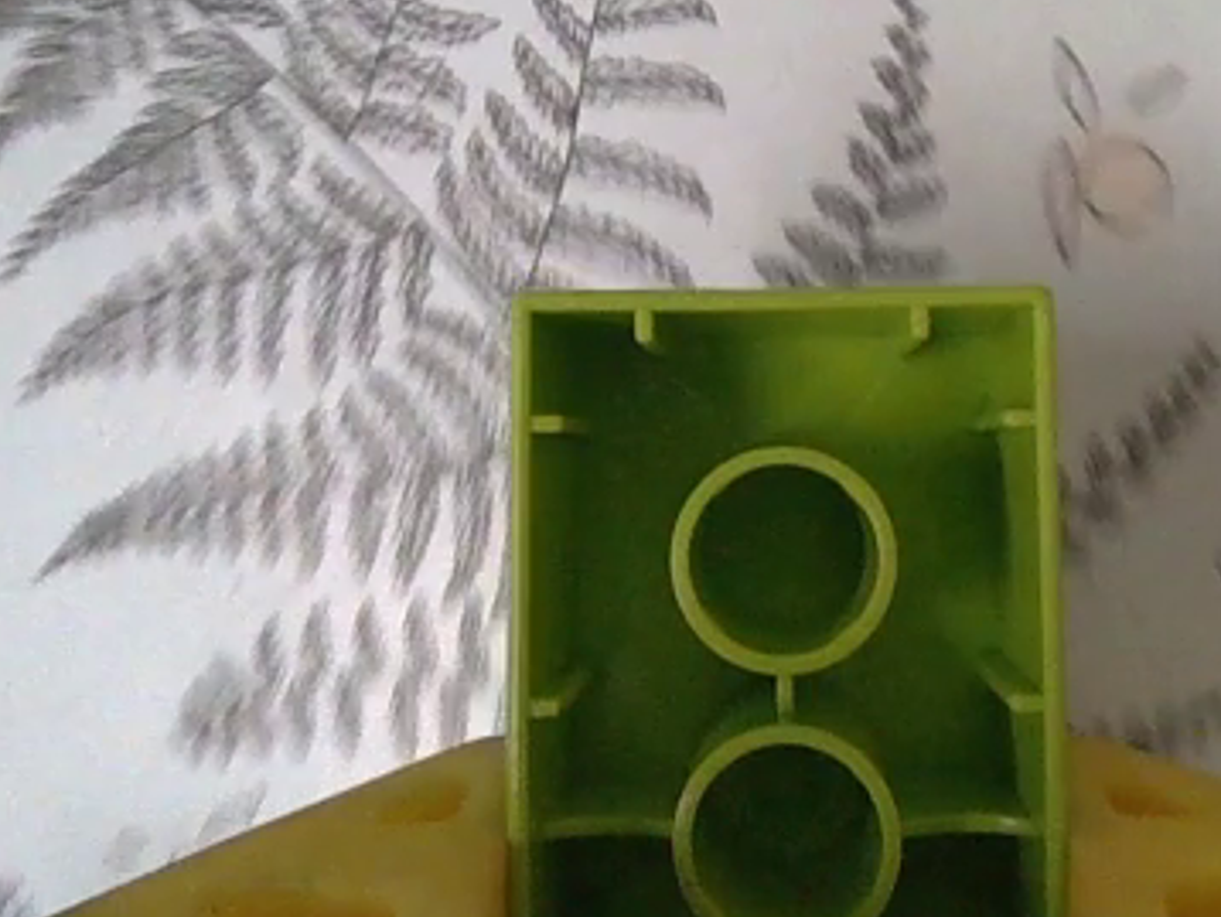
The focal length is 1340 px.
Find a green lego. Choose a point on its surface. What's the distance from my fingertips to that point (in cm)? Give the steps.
Where the fingertips would meet: at (784, 806), depth: about 9.3 cm
Green lego: at (792, 826), depth: about 8.3 cm
Forward = object depth - fingertip depth = 8.3 - 9.3 = -1.0 cm
Right of the fingertips: about 0.0 cm
Down from the fingertips: about -0.2 cm
Total distance = sqrt(forward^2 + right^2 + down^2) = sqrt((-1.0)^2 + 0.0^2 + (-0.2)^2) = 1.0 cm
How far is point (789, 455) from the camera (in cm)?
7.5
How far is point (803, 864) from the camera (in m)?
0.082
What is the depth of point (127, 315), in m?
0.133
